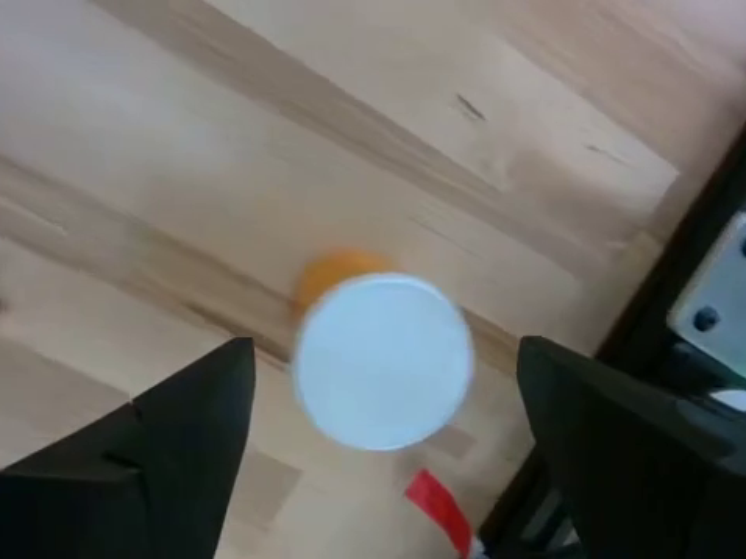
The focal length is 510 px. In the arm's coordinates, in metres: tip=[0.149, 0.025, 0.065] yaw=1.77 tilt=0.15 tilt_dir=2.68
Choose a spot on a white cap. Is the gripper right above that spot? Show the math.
White cap: pixel (383, 350)
Spot straight below the gripper: (386, 347)
Offset right in the picture ≈ 0.000 m
Offset up in the picture ≈ -0.001 m
Picture right, in the arm's axes = (cos(yaw), sin(yaw)) = (cos(1.77), sin(1.77)) = (-0.198, 0.980)
Picture up, in the arm's axes = (-sin(yaw), cos(yaw)) = (-0.980, -0.198)
Move = offset right · picture right + offset up · picture up = 0.000 · (-0.198, 0.980) + (-0.001) · (-0.980, -0.198) = (0.001, 0.000) m
New position = tip + move = (0.149, 0.025) + (0.001, 0.000) = (0.150, 0.025) m
Distance to move = √(0.001² + 0.000²) = 0.001 m
Lined up (within 0.02 m)? 0.001 < 0.02, so yes
